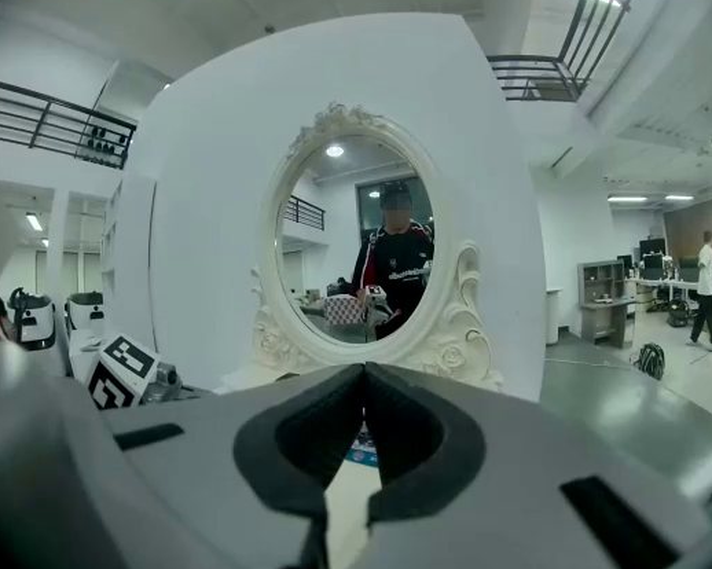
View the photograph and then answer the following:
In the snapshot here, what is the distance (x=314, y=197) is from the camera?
1.902 ft

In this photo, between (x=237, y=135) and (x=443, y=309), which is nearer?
(x=443, y=309)

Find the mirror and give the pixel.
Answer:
(358, 243)

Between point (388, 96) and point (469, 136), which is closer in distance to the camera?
point (469, 136)

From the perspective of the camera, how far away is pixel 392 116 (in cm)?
42.9

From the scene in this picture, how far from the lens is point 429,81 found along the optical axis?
1.279ft

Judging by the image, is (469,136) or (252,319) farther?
(252,319)

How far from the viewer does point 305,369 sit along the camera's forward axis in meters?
0.56

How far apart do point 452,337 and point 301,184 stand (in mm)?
586

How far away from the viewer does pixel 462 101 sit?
372mm

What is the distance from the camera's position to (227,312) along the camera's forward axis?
2.234ft

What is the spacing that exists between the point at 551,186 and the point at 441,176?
3571mm

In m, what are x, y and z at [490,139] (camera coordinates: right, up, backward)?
(0.320, 0.341, -0.368)

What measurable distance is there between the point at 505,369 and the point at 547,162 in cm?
358.8

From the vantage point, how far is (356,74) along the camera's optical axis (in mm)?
449

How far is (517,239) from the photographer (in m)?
0.38

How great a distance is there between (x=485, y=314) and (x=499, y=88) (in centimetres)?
59.9

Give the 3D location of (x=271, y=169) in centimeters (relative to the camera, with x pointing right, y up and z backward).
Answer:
(-26.7, 35.1, -56.3)
